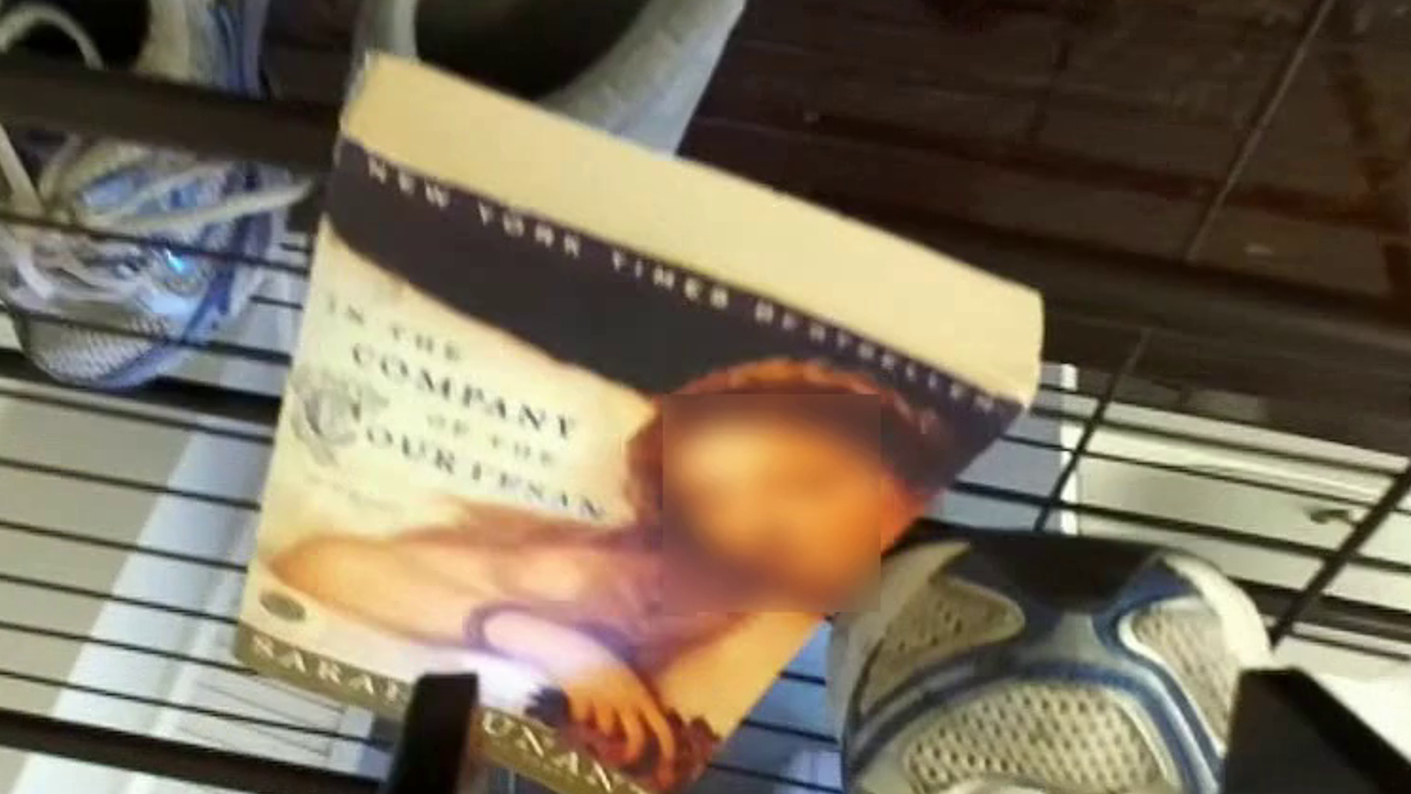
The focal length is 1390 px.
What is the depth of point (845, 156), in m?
0.63
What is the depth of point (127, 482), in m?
1.45
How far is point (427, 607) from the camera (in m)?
0.34
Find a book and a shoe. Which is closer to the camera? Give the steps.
Book: at (654, 385), depth ≈ 26.4 cm
Shoe: at (1040, 656), depth ≈ 33.2 cm
Comparison: 26.4 < 33.2
Closer to the camera: book
